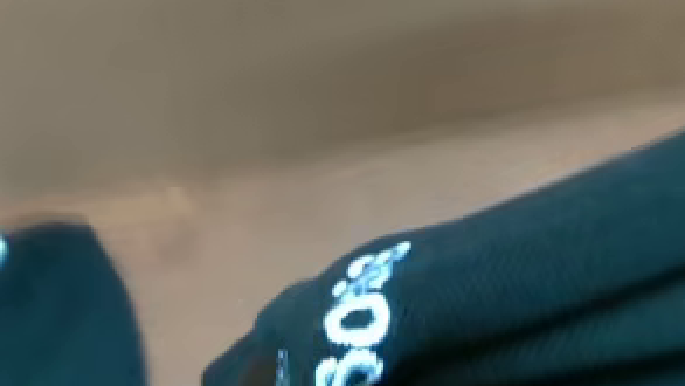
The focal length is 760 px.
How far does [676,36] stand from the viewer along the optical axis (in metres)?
0.597

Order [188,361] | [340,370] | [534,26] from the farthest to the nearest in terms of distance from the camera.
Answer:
[188,361], [534,26], [340,370]

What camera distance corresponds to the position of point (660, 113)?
2.202 ft

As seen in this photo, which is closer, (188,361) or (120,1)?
(120,1)

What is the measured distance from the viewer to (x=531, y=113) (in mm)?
663

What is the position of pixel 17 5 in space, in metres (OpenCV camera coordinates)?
(-0.206, -0.118, 0.465)

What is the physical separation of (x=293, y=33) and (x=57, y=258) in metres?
0.290

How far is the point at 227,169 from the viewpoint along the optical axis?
0.672m

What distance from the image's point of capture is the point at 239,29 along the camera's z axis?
51.6cm

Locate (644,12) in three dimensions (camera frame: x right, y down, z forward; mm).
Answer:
(225, -135, 565)

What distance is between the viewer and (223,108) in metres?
0.593

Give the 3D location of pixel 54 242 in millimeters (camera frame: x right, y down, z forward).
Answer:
(-248, 42, 653)

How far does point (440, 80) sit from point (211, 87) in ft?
0.592

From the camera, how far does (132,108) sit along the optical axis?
57.7cm

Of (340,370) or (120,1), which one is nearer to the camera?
(340,370)

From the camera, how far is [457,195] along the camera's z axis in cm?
65.1

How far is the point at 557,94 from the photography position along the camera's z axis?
0.644 metres

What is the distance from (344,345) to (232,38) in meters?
0.452

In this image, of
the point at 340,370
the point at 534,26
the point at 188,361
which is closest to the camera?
the point at 340,370

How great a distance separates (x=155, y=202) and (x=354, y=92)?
0.212 meters

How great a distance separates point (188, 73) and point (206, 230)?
16.1 cm

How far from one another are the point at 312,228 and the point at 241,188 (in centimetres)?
7.7

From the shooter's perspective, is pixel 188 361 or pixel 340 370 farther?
pixel 188 361
